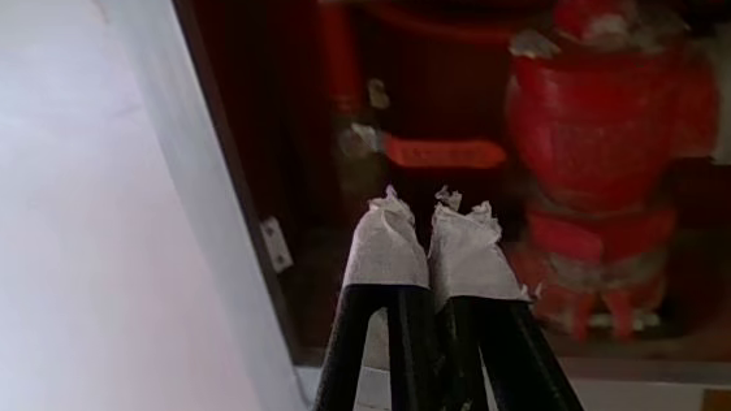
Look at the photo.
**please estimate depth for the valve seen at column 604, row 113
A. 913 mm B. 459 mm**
B

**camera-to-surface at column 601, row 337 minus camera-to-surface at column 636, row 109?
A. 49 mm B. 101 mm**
B

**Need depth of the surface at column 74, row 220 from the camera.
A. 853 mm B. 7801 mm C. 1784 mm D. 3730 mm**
A

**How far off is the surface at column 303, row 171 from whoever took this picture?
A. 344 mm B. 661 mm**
B

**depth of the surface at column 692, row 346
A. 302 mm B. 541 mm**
B

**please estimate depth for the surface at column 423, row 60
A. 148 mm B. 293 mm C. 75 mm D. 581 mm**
D

